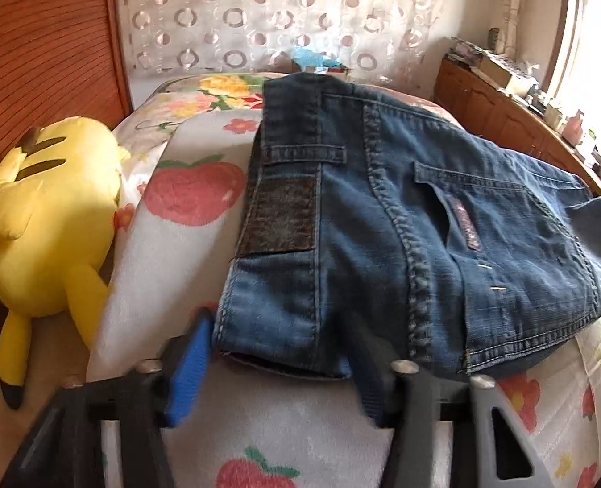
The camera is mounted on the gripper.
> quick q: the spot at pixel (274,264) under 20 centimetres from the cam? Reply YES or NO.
YES.
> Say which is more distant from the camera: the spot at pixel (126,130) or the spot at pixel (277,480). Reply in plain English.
In this photo, of the spot at pixel (126,130) and the spot at pixel (277,480), the more distant one is the spot at pixel (126,130).
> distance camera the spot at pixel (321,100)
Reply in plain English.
The z-distance from the camera to the spot at pixel (321,100) is 18.6 centimetres.
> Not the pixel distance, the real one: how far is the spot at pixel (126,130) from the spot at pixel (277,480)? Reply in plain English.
The Euclidean distance from the spot at pixel (126,130) to the spot at pixel (277,480) measures 89.3 centimetres.
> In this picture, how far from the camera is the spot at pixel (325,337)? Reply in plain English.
From the lens, the spot at pixel (325,337) is about 11.2 centimetres away.
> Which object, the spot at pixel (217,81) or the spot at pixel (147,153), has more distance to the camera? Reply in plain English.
Measured from the camera, the farther of the spot at pixel (217,81) and the spot at pixel (147,153) is the spot at pixel (217,81).
